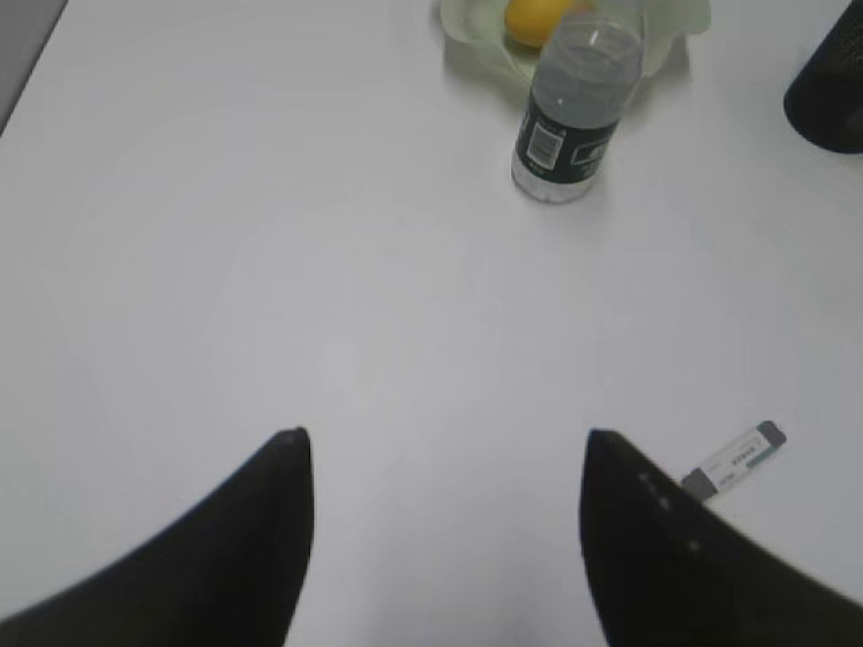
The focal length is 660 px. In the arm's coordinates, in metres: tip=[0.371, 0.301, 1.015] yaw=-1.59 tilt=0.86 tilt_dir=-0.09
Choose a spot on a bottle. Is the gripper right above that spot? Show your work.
Bottle: at (588, 70)
Spot straight below the gripper: (394, 598)
Offset right in the image ≈ 0.092 m
Offset up in the image ≈ 0.256 m
Image right, in the arm's axes = (cos(yaw), sin(yaw)) = (cos(-1.59), sin(-1.59)) = (-0.019, -1.000)
Image up, in the arm's axes = (-sin(yaw), cos(yaw)) = (1.000, -0.019)
Move = offset right * image right + offset up * image up = 0.092 * (-0.019, -1.000) + 0.256 * (1.000, -0.019) = (0.254, -0.097) m
New position = tip + move = (0.371, 0.301) + (0.254, -0.097) = (0.625, 0.204) m
Distance to move = sqrt(0.254^2 + (-0.097)^2) = 0.272 m
Lined up (within 0.02 m)? 0.272 >= 0.02, so no
